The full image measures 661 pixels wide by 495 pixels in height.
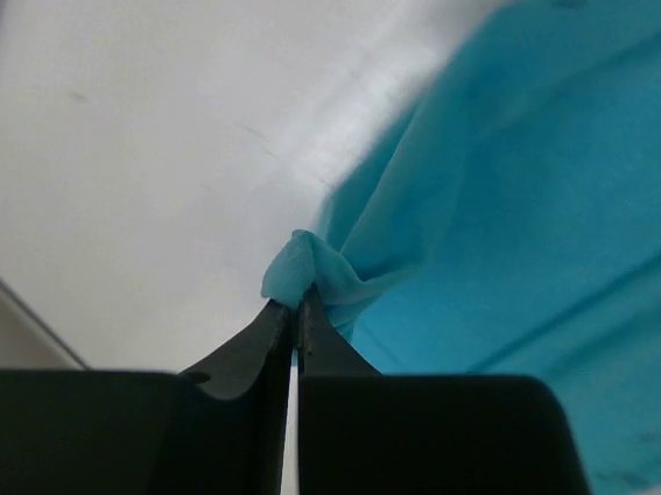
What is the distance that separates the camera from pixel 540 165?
180 mm

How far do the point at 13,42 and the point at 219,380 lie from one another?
244mm

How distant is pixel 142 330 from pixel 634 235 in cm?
26.1

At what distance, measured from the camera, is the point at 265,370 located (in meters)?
0.080

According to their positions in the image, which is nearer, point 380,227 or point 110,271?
point 380,227

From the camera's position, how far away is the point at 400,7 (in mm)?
173

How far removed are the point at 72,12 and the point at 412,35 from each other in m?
0.160

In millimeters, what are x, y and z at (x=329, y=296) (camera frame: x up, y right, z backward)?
(-15, 0, -144)

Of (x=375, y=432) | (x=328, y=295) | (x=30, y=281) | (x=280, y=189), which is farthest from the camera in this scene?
(x=30, y=281)

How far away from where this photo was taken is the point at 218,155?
8.61 inches

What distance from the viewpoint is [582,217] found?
0.597 ft

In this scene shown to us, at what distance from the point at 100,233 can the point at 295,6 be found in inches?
6.57

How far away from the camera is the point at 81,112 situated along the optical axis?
0.230 metres

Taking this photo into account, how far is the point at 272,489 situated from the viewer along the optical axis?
7.5 centimetres

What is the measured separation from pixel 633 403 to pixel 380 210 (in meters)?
0.143

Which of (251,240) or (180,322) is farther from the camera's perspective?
(180,322)

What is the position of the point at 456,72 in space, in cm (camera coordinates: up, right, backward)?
(6.6, 4.7, -17.3)

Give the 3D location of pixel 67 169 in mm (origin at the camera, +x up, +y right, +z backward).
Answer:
(43, -146, -247)

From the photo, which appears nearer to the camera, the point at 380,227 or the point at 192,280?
the point at 380,227

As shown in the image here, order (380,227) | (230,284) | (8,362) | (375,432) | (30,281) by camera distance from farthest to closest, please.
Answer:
(8,362) → (30,281) → (230,284) → (380,227) → (375,432)

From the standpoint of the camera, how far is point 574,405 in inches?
8.45

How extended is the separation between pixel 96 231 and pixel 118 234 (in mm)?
15

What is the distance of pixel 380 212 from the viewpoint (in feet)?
0.624
